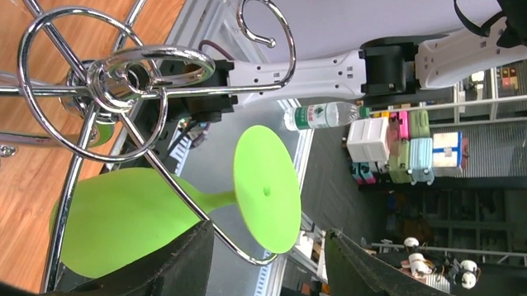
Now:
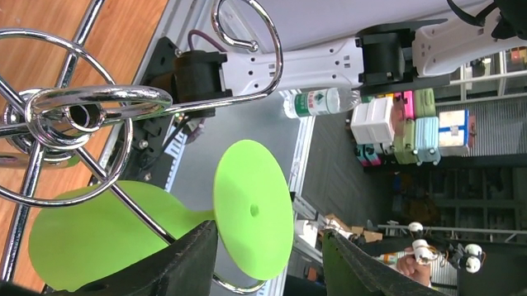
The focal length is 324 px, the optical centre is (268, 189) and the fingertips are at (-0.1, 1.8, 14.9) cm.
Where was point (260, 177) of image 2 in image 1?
[273, 162]
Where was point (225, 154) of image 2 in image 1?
[242, 136]
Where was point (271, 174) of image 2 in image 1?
[282, 160]
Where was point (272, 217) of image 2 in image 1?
[283, 199]
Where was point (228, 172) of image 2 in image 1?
[245, 153]
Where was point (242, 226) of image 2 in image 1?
[257, 203]
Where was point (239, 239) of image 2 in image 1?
[255, 212]
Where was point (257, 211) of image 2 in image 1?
[269, 192]
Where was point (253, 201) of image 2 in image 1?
[265, 182]
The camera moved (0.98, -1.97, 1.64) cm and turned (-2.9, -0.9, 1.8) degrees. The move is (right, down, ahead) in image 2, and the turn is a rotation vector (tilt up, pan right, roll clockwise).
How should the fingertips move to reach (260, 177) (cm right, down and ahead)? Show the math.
Match in image 1: (273, 162)
Lens distortion: small
With the camera's turn undone = (273, 162) rotated by (2.9, 0.9, -1.8) degrees = (277, 145)
Disparity in y = 145 - 177 = -32 px
Pixels from centre = 145 - 189 = -44 px
Depth = (focal length * move down - pixels from centre * move ahead) / disparity = (324 * (-1.97) - (-44) * 1.64) / (-32) = (-638.28 - (-72.16)) / (-32) = -566.12 / (-32) = 17.7 cm
Right of the camera = (x - centre x) * depth / focal length = (260 - 268) * 17.7 / 324 = -0.4 cm
Down from the camera = (y - centre y) * depth / focal length = (177 - 189) * 17.7 / 324 = -0.7 cm
Offset = (right, down, depth) - fingertips = (-0.4, -0.7, 17.7) - (-0.1, 1.8, 14.9) = (-0.3, -2.5, 2.8) cm
If I closed now, would that point be between the fingertips? no
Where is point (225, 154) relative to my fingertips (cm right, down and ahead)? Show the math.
Match in image 1: (242, 136)
Lens distortion: small
With the camera's turn undone = (242, 136) rotated by (2.9, 0.9, -1.8) degrees = (245, 120)
Disparity in y = 120 - 154 = -34 px
Pixels from centre = 120 - 189 = -69 px
Depth = (focal length * move down - pixels from centre * move ahead) / disparity = (324 * (-1.97) - (-69) * 1.64) / (-34) = (-638.28 - (-113.16)) / (-34) = -525.12 / (-34) = 15.4 cm
Right of the camera = (x - centre x) * depth / focal length = (225 - 268) * 15.4 / 324 = -2.0 cm
Down from the camera = (y - centre y) * depth / focal length = (154 - 189) * 15.4 / 324 = -1.7 cm
Offset = (right, down, depth) - fingertips = (-2.0, -1.7, 15.4) - (-0.1, 1.8, 14.9) = (-1.9, -3.5, 0.5) cm
If I closed now, would that point be between the fingertips? no
